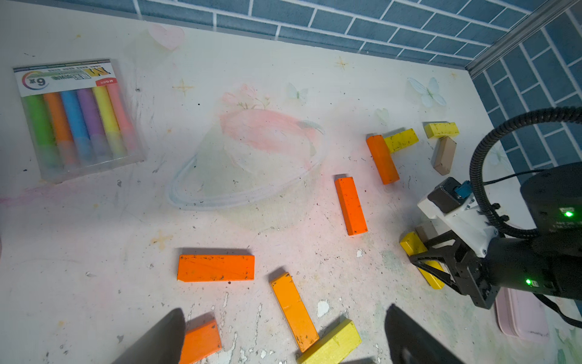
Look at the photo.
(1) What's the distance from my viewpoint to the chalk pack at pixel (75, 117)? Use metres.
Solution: 0.248 m
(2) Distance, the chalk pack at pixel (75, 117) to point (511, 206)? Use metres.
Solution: 0.845 m
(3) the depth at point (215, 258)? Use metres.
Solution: 0.250 m
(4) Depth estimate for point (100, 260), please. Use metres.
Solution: 0.228 m
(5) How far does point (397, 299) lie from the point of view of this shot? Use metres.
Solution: 0.326 m
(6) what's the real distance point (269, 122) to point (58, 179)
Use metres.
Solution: 0.273 m
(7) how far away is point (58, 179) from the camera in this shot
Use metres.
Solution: 0.232 m
